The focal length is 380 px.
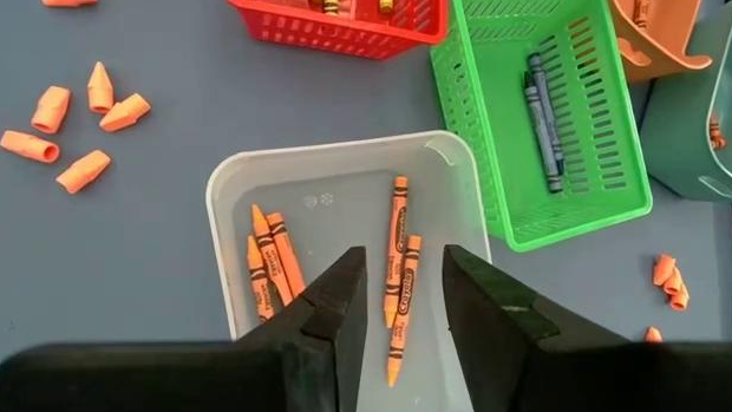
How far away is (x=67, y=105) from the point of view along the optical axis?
19.7 centimetres

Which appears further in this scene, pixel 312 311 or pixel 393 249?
pixel 393 249

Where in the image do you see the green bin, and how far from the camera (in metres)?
(547, 112), 0.276 metres

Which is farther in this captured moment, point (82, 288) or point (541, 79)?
point (541, 79)

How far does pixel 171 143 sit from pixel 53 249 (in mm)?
78

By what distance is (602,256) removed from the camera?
29.4 centimetres

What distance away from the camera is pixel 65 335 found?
188 mm

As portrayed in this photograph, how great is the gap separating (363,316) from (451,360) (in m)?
0.17

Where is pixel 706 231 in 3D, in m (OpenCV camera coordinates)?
(0.297, 0.023, 0.330)

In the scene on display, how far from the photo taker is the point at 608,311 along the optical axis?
292 millimetres

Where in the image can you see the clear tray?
(228, 195)

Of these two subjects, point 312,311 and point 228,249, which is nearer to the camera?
point 312,311

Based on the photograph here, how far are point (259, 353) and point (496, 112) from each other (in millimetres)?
271

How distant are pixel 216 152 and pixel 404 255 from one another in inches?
5.03

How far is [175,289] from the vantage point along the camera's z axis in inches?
8.06

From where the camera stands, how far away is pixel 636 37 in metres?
0.25

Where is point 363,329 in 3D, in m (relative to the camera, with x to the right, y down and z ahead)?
(-0.001, 0.030, 0.091)

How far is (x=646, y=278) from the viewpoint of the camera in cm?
30.6

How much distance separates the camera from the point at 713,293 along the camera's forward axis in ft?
1.07
